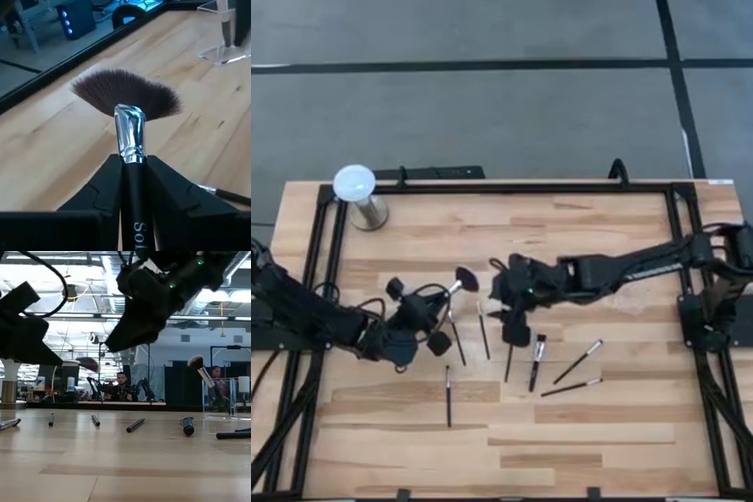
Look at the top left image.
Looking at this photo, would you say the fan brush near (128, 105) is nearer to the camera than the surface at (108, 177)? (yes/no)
No
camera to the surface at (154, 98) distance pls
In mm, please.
154 mm.
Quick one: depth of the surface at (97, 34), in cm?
335.6 cm or so.
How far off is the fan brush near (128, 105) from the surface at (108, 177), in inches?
Roughly 3.0 in.
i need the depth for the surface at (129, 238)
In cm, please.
8.5 cm, roughly.
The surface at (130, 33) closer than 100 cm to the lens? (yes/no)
Yes
